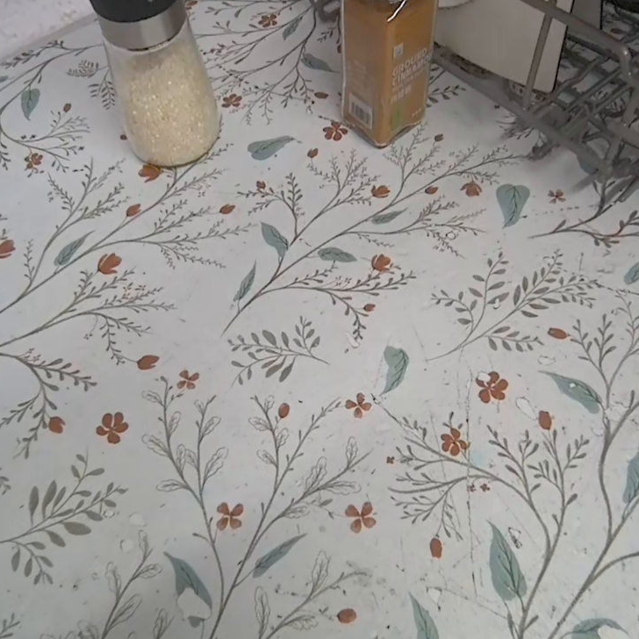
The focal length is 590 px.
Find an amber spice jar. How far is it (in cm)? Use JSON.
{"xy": [389, 3], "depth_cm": 31.4}
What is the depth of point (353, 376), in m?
0.308
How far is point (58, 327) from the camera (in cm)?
34.4
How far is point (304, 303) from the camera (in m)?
0.334
